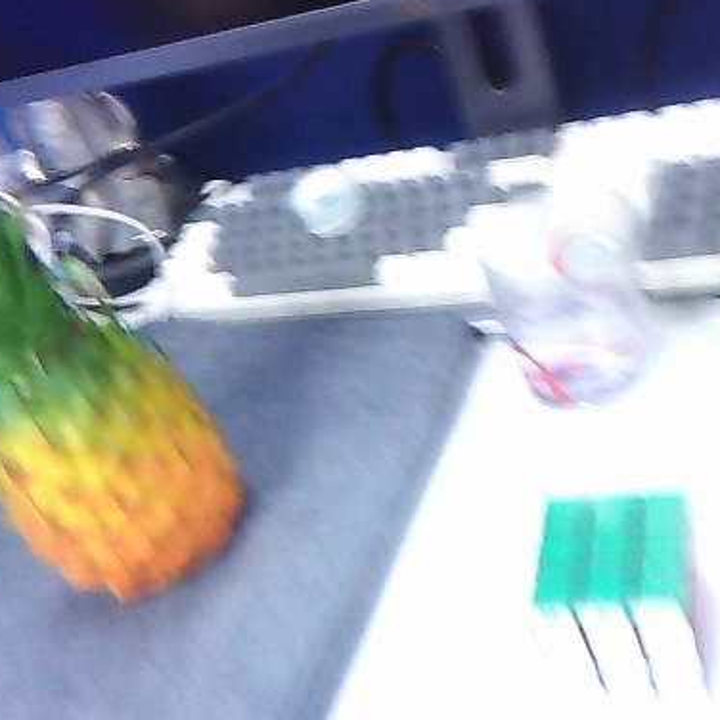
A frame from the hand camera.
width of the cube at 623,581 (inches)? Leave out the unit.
2.1
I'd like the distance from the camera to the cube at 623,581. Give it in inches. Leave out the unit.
12.1
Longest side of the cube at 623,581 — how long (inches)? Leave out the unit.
3.0
